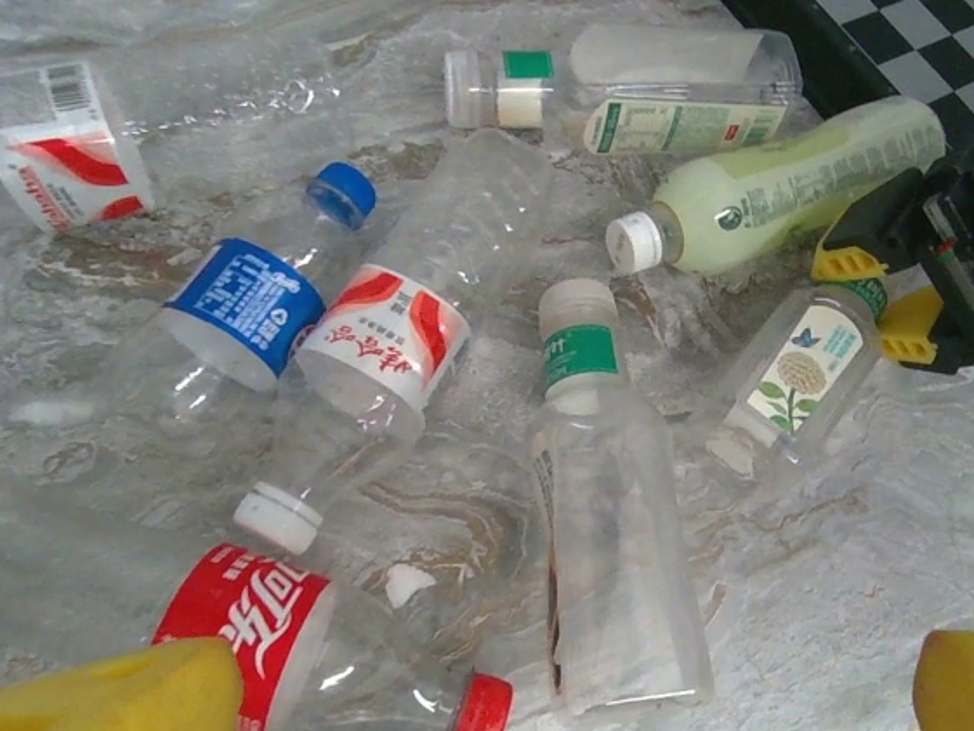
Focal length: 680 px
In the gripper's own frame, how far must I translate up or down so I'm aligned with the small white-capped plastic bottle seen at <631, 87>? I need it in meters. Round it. 0.07 meters up
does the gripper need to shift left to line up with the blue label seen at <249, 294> yes
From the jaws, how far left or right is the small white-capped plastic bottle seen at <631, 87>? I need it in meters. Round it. 0.03 meters to the right
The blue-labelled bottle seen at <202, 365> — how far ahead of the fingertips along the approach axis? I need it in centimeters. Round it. approximately 24 centimeters
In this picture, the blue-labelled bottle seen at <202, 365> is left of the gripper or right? left
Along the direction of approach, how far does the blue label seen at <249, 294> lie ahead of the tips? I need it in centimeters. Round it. approximately 21 centimeters
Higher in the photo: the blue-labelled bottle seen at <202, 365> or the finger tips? the blue-labelled bottle seen at <202, 365>
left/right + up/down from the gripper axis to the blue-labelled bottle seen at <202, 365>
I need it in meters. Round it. 0.18 meters to the left, then 0.05 meters down
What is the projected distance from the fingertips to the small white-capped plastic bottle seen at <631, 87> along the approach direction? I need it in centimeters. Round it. approximately 35 centimeters
